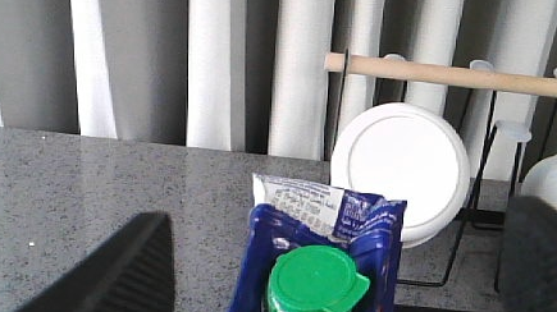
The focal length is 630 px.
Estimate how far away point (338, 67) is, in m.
0.450
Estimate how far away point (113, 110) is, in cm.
61.8
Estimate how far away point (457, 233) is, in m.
0.560
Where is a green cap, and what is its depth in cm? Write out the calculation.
Location: (316, 284)
Endpoints: (268, 290), (365, 290)
Size in the image = 365 − 268 = 97 px
True size ≈ 3.4 cm
Distance = focal length × true size ÷ size in the image = 630 × 3.4 ÷ 97 = 22.1 cm
